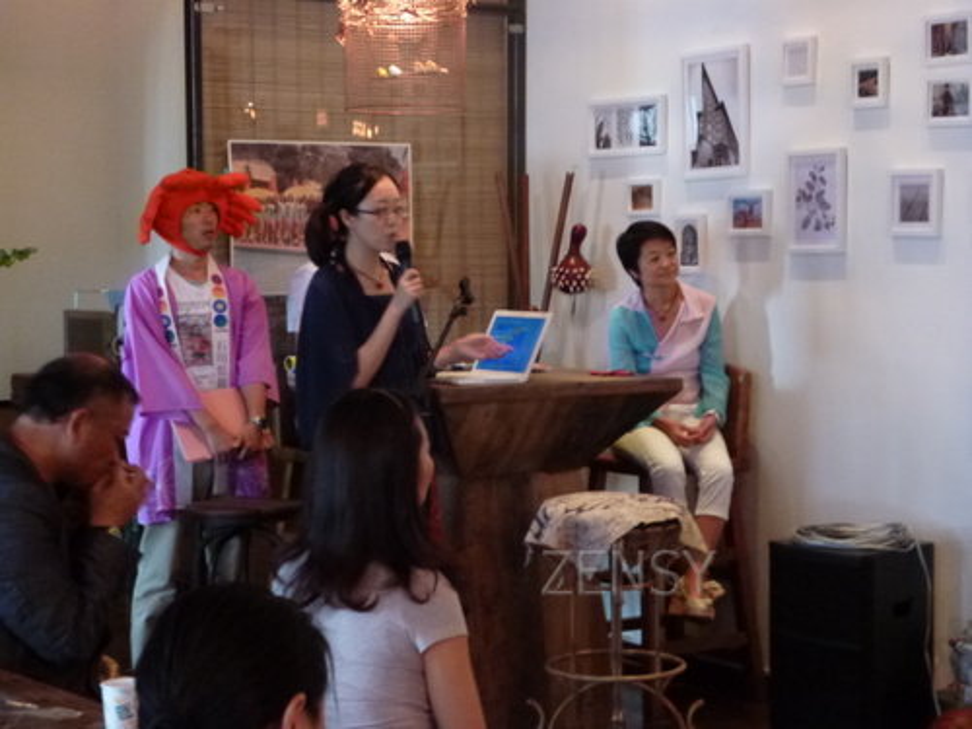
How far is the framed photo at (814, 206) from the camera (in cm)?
708.7
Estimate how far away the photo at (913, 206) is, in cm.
678.4
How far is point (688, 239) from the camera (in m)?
7.504
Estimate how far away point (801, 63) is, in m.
7.096
